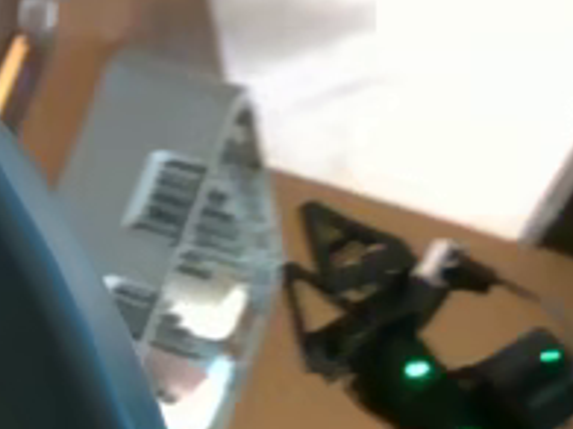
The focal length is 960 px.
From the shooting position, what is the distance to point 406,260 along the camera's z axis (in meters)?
0.658

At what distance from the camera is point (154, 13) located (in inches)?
30.00

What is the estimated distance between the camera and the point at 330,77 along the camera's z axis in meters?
0.971

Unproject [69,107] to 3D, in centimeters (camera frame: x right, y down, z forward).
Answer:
(-14.9, -7.2, 65.1)

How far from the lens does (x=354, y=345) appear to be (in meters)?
0.661

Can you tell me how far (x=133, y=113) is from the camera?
2.238ft

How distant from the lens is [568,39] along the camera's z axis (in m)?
0.784

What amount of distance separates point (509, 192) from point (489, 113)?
188mm

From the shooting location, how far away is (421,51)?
2.846 feet

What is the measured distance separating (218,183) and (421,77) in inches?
10.19

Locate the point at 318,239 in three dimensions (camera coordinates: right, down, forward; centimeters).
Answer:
(2.0, 1.8, 66.6)

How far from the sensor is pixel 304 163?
3.947 ft

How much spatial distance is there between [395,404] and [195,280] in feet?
0.752

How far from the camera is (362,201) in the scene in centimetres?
123.8

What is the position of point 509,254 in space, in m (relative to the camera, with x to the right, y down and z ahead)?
(0.281, 0.054, 1.254)
